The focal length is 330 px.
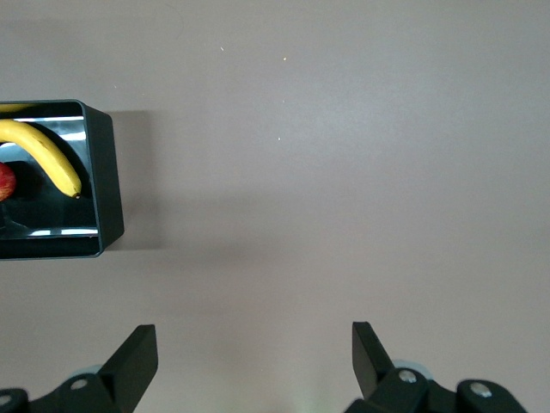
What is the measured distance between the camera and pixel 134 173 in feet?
1.963

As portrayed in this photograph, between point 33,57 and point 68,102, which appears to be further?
point 33,57

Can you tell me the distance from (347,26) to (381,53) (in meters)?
0.073

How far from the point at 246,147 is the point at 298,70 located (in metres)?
0.159

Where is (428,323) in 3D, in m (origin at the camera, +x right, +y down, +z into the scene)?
(0.292, 0.222, 0.638)

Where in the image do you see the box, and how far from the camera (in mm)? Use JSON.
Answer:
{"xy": [107, 172], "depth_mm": 554}

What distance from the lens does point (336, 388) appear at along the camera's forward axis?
0.664 meters

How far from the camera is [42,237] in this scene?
612 millimetres

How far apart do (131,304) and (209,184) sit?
0.923 feet

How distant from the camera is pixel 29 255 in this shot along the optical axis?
529mm

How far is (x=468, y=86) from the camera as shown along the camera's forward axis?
565mm

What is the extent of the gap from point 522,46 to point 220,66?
50.9 centimetres

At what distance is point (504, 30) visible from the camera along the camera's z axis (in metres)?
0.550

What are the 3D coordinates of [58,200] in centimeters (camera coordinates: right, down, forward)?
(-40.1, -1.4, 60.3)

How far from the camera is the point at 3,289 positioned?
638 mm

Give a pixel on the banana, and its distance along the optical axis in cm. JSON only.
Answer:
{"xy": [46, 156], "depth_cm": 53.5}

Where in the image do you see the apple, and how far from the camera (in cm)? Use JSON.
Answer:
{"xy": [6, 183], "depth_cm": 55.2}

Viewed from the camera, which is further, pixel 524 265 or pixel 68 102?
pixel 524 265

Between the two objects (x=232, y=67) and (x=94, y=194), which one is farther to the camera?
(x=232, y=67)

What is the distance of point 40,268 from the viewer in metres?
0.630
